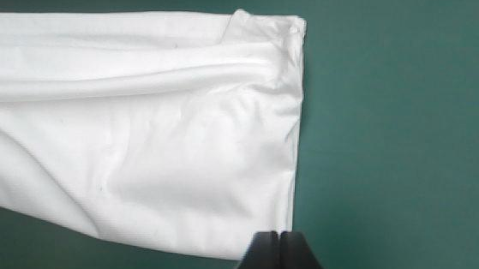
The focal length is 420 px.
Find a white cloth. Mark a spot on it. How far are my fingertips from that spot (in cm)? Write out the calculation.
Where the fingertips would meet: pixel (278, 262), depth ≈ 12.2 cm
White cloth: pixel (149, 123), depth ≈ 35.4 cm
Forward = object depth - fingertip depth = 35.4 - 12.2 = 23.2 cm
Right of the fingertips ≈ -10.5 cm
Down from the fingertips ≈ -5.5 cm
Distance = sqrt(forward^2 + right^2 + down^2) = sqrt(23.2^2 + (-10.5)^2 + (-5.5)^2) = 26.1 cm
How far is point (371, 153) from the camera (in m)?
0.328
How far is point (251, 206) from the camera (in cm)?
33.4
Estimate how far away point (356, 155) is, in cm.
33.0
